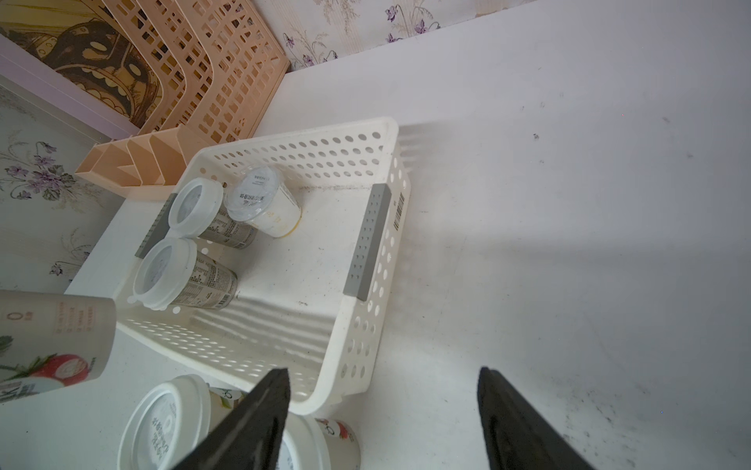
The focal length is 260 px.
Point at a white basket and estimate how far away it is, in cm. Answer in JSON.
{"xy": [290, 324], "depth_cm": 27.5}
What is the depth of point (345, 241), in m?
0.292
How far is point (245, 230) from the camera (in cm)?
34.4
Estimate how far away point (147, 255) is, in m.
0.298
